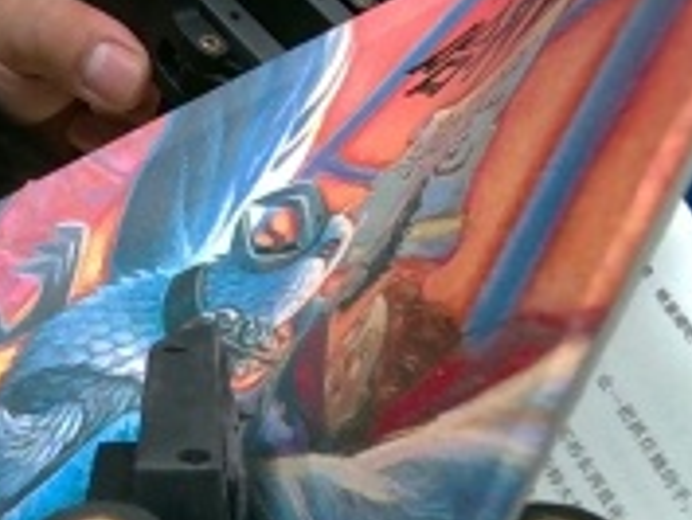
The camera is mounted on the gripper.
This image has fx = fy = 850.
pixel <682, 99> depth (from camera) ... 6.2 cm
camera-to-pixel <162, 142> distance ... 17.1 cm
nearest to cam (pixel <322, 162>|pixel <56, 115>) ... pixel <322, 162>
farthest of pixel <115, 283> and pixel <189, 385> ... pixel <115, 283>
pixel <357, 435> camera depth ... 8.1 cm
